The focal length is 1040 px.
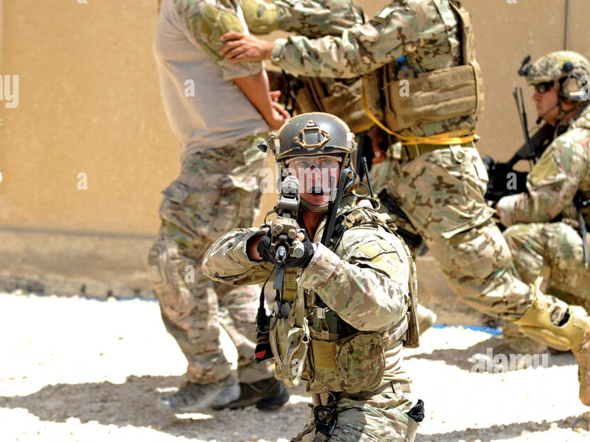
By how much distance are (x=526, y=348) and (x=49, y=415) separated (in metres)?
2.73

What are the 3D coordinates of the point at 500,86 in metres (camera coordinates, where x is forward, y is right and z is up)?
(6.89, 1.37, 0.89)

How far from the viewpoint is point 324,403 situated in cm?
327

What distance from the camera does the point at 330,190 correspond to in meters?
3.15

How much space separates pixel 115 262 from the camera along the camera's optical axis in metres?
7.80

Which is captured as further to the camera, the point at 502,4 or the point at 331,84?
the point at 502,4

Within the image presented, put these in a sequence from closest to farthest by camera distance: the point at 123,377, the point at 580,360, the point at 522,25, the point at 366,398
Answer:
the point at 366,398 → the point at 580,360 → the point at 123,377 → the point at 522,25

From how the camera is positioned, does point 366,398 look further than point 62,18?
No

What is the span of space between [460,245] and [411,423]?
1.73 m

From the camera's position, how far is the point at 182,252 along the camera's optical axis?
4.92 m

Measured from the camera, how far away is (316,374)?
10.4 feet

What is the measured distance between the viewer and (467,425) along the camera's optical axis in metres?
4.94

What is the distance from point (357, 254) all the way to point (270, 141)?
50 cm

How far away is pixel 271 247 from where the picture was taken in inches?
107

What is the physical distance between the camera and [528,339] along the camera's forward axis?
6031 millimetres

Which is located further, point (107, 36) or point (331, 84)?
point (107, 36)

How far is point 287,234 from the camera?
8.93 ft

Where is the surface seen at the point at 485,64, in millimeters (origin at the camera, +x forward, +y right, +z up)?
(6897, 1270, 1046)

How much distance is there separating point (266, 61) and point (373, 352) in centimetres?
393

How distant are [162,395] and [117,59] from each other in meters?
3.39

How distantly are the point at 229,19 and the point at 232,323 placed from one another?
148 centimetres

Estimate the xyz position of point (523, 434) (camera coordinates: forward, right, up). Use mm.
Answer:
(4764, 1050, -981)

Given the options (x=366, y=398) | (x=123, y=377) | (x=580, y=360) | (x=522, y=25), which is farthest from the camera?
(x=522, y=25)
